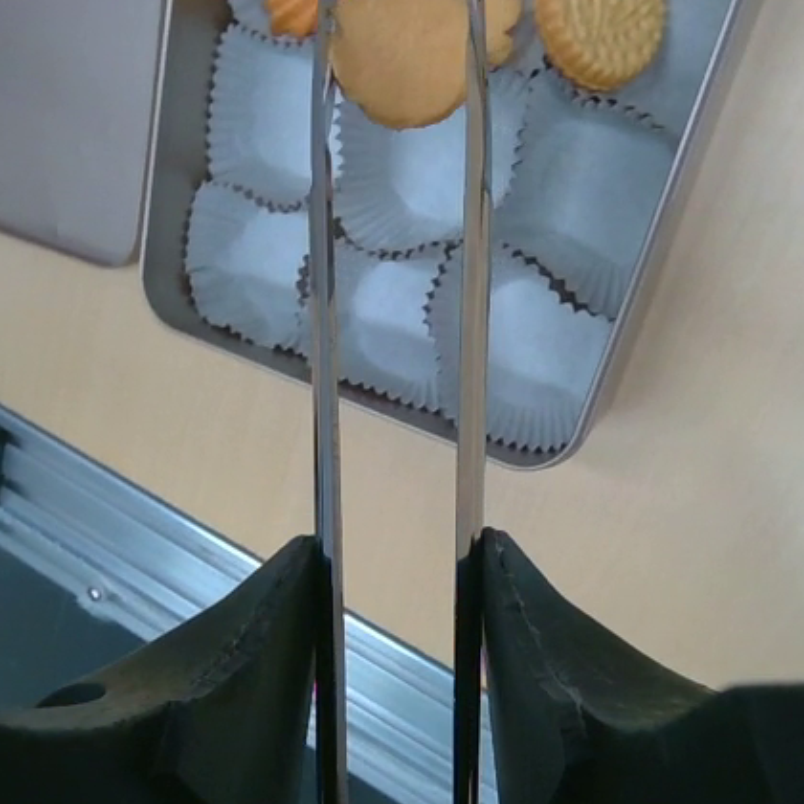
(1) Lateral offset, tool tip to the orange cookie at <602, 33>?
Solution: Close to 2.4in right.
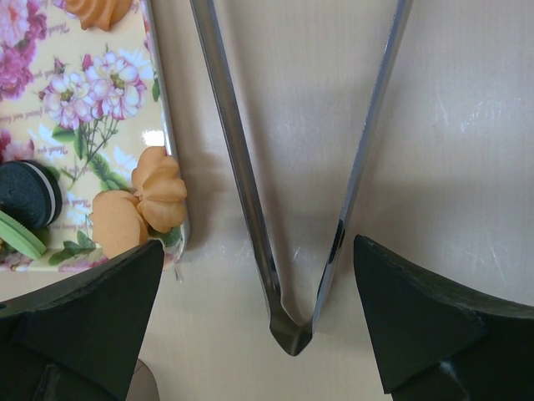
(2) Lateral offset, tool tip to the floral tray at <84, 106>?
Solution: Close to 4.0in left.
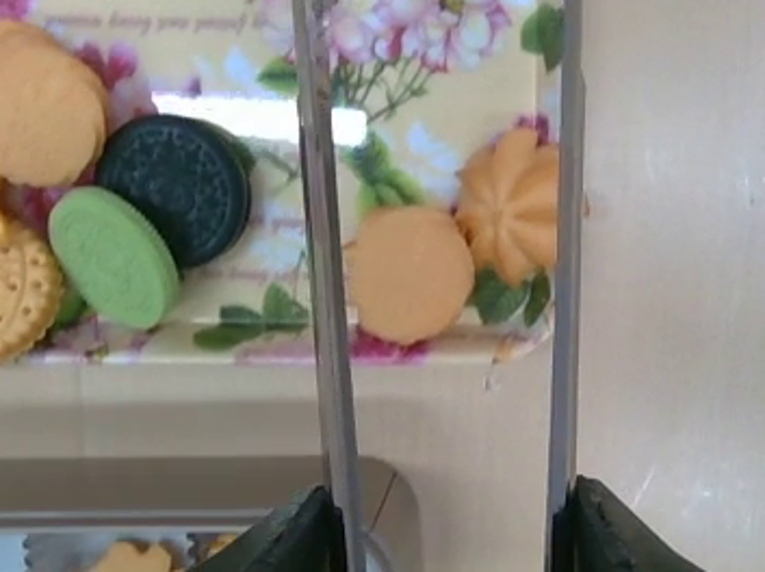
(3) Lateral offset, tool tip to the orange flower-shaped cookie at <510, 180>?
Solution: Close to 0.5in right.
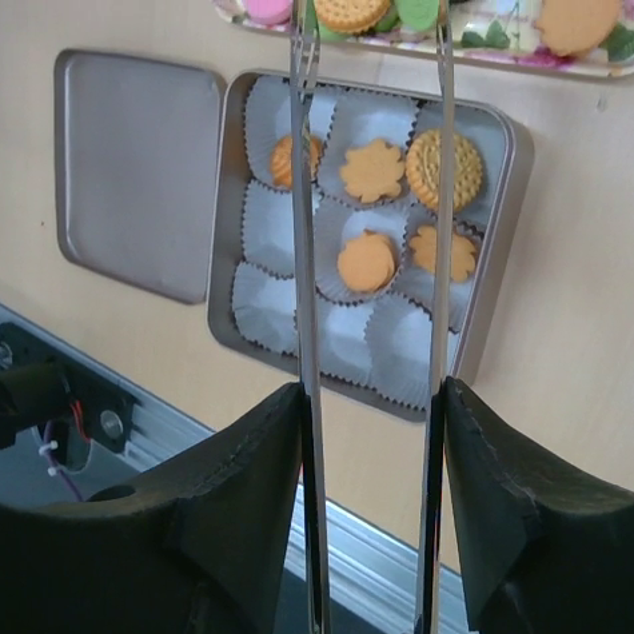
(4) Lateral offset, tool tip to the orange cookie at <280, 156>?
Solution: Close to 2.7in left.
